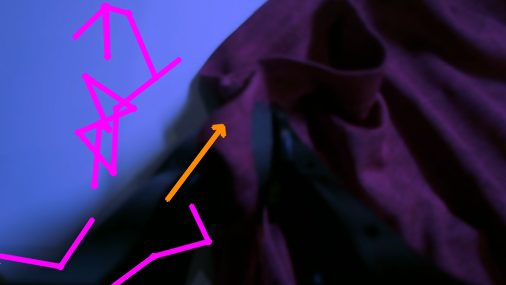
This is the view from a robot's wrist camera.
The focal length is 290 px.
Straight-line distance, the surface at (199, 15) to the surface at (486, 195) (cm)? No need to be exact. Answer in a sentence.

The segment joining the surface at (199, 15) and the surface at (486, 195) has a length of 14 cm.

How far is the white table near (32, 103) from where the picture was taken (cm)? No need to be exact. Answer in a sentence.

Seen from the camera, the white table near (32, 103) lies at a depth of 11 cm.

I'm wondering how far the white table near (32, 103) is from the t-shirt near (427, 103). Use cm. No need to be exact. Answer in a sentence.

In the real scene, the t-shirt near (427, 103) and the white table near (32, 103) are separated by 16 cm, point to point.

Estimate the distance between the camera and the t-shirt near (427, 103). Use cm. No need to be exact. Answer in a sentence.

The z-distance from the camera to the t-shirt near (427, 103) is 12 cm.

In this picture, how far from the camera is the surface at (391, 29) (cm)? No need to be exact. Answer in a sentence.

From where the picture was taken, the surface at (391, 29) is about 12 cm away.

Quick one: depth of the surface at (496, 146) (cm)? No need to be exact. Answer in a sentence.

Looking through the camera, the surface at (496, 146) is about 12 cm away.

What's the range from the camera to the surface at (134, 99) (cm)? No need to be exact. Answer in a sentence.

Judging by eye, the surface at (134, 99) is 12 cm from the camera.

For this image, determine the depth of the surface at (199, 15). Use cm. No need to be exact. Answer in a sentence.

The depth of the surface at (199, 15) is 12 cm.

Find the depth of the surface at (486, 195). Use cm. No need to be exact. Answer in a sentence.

Seen from the camera, the surface at (486, 195) lies at a depth of 12 cm.

